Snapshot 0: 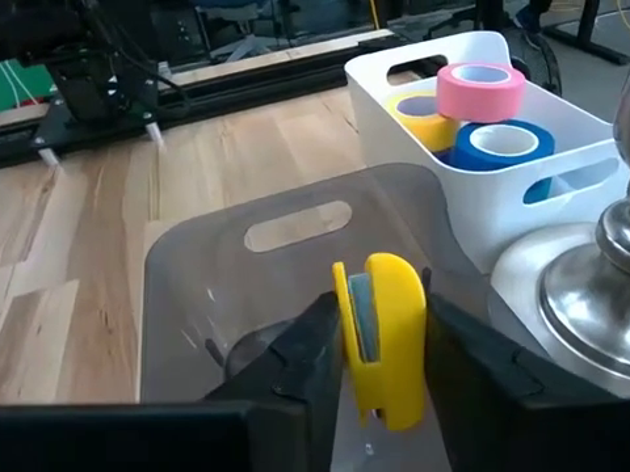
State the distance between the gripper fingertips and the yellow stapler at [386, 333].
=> 0.012 m.
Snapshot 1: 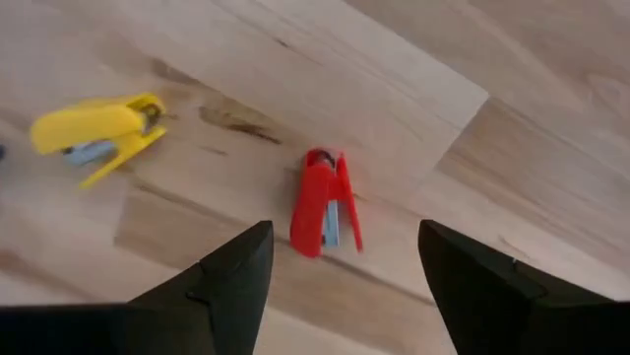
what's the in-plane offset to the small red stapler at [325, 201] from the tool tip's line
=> Left 0.009 m, up 0.005 m.
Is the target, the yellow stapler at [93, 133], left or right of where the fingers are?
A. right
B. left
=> B
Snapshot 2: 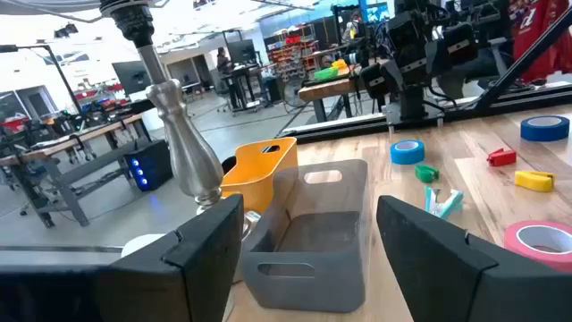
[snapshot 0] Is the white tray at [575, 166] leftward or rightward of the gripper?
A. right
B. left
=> A
